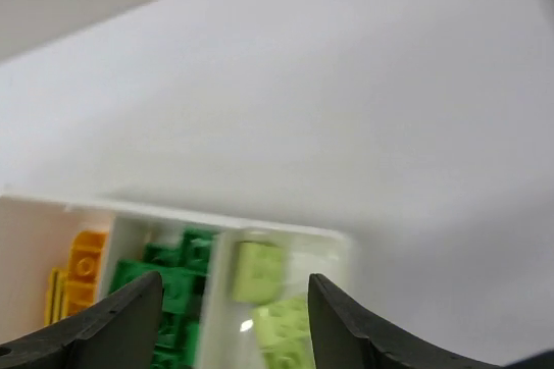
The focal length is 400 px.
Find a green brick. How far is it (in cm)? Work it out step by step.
Location: (261, 262)
Opposite edges: (236, 270), (284, 277)
Apparent span = √((284 − 236)² + (277 − 270)²) = 49 px
True span ≈ 3.9 cm
Depth = focal length × true span / apparent span = 400 × 3.9 / 49 = 31.8 cm
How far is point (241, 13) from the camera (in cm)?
38.0
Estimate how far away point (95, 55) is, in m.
0.41
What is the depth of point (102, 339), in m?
0.09
